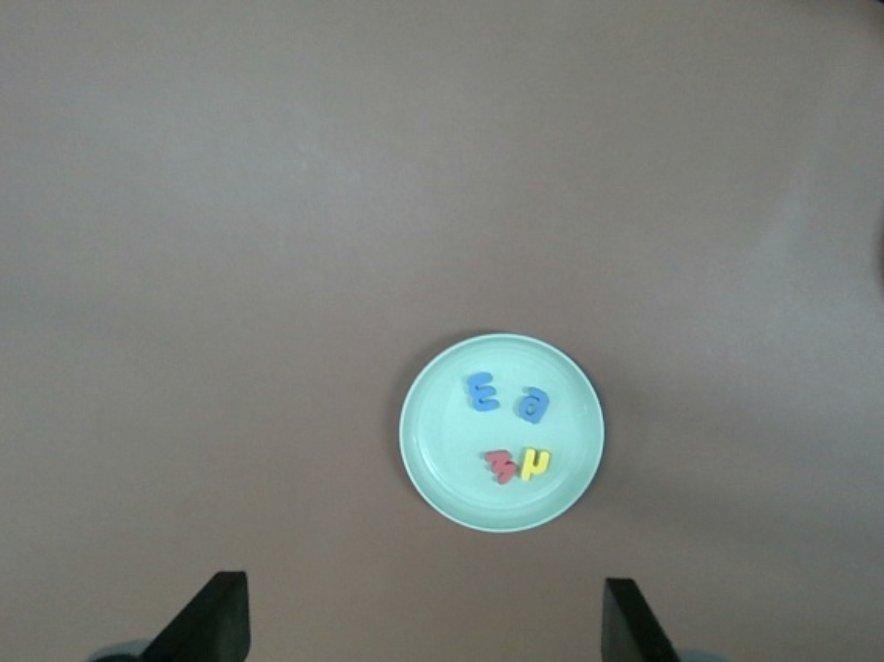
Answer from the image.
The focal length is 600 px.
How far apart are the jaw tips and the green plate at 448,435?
roughly 44.9cm
